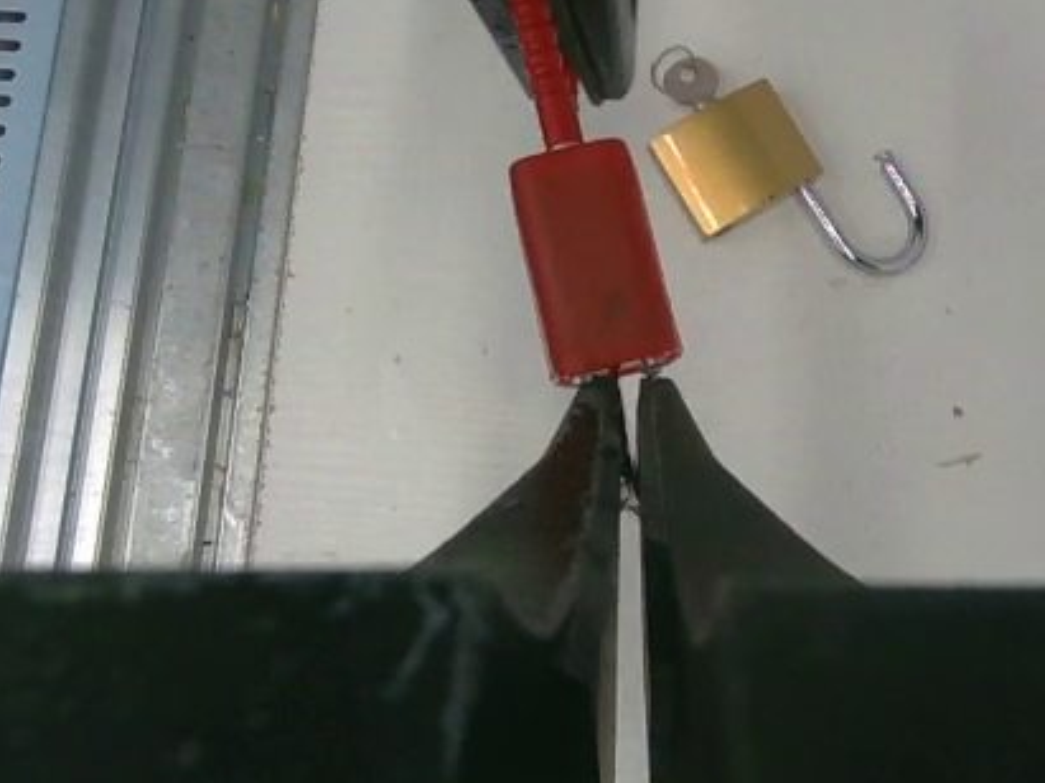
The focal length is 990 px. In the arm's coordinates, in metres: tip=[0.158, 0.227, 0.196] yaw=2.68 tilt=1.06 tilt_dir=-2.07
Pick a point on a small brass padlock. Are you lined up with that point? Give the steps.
Small brass padlock: at (738, 156)
Spot straight below the gripper: (608, 437)
Offset right in the image ≈ 0.043 m
Offset up in the image ≈ 0.094 m
Image right, in the arm's axes = (cos(yaw), sin(yaw)) = (cos(2.68), sin(2.68)) = (-0.895, 0.445)
Image up, in the arm's axes = (-sin(yaw), cos(yaw)) = (-0.445, -0.895)
Move = offset right × image right + offset up × image up = 0.043 × (-0.895, 0.445) + 0.094 × (-0.445, -0.895) = (-0.080, -0.065) m
Goal = tip + move = (0.158, 0.227) + (-0.080, -0.065) = (0.078, 0.162) m
Distance to move = √((-0.080)² + (-0.065)²) = 0.103 m
Lined up (within 0.02 m)? 0.103 ≥ 0.02, so no
